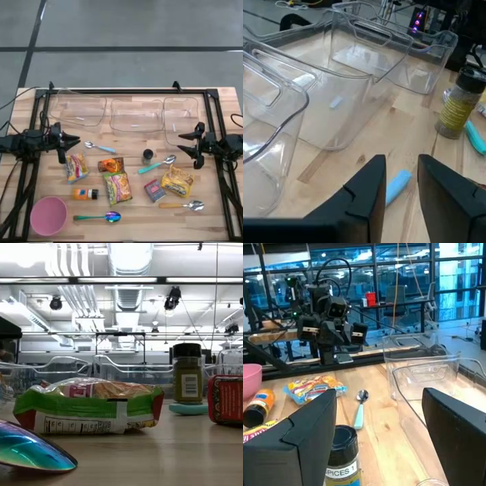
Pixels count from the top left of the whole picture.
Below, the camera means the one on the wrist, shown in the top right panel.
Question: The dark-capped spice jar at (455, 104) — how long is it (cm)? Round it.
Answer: Around 11 centimeters.

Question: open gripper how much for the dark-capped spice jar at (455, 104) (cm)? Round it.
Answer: Around 4 centimeters.

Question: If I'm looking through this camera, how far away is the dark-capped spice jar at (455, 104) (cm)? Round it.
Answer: Around 38 centimeters.

